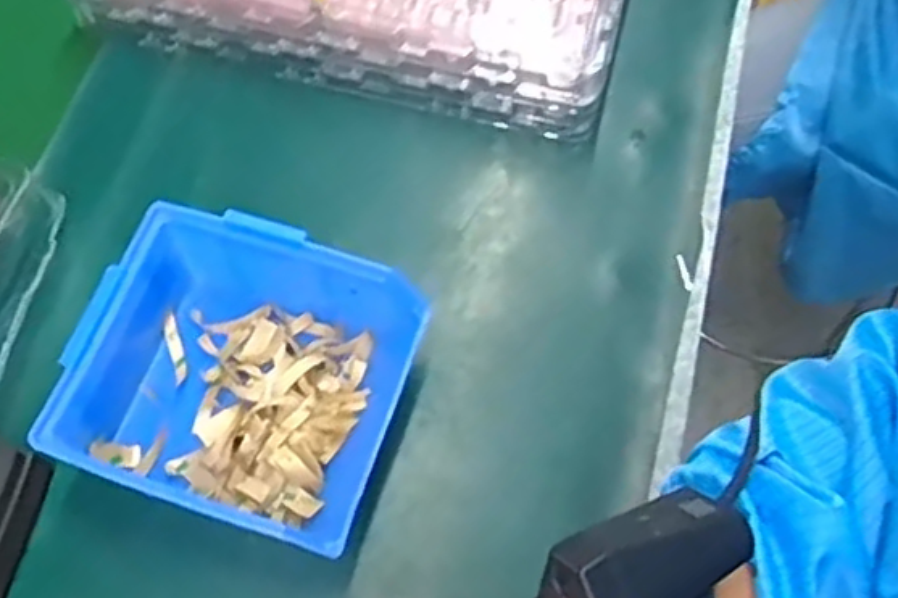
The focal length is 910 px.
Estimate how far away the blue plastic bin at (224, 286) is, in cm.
41.6
